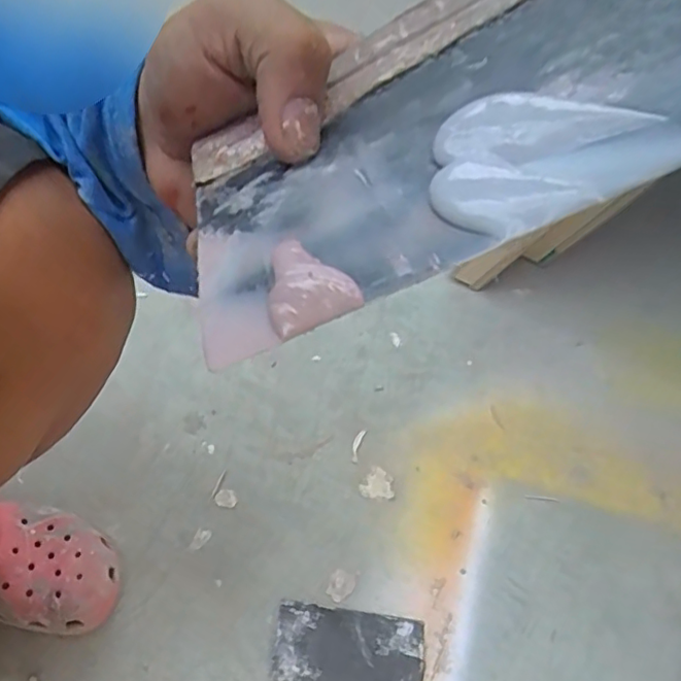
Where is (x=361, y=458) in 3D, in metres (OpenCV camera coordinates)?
(0.020, 0.131, 0.653)

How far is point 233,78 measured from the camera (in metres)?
0.205

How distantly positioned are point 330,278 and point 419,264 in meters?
0.022

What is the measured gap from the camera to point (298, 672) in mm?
518

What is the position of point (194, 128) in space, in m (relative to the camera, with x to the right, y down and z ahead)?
(-0.051, -0.069, 0.219)

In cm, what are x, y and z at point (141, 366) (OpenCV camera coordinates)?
(-21.3, 3.0, 63.2)

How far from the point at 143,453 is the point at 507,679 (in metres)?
0.419

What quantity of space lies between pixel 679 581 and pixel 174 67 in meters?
0.681

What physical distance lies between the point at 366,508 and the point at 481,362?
0.225 metres

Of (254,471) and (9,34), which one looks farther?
(254,471)

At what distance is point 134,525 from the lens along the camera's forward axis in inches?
22.14

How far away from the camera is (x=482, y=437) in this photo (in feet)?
2.264

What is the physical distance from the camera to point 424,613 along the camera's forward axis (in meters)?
0.575

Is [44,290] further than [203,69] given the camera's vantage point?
Yes

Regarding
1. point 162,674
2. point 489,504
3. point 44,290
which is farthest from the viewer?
point 489,504

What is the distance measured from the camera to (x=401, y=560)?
60.1 cm

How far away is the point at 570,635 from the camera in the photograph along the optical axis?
0.596 m

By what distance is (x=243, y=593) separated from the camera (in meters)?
0.550

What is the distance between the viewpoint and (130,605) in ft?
1.713

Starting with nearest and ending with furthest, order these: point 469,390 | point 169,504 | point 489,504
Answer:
1. point 169,504
2. point 489,504
3. point 469,390

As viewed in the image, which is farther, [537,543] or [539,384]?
[539,384]

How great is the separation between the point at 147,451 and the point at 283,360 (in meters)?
0.185

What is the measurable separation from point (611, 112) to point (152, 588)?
1.732 ft
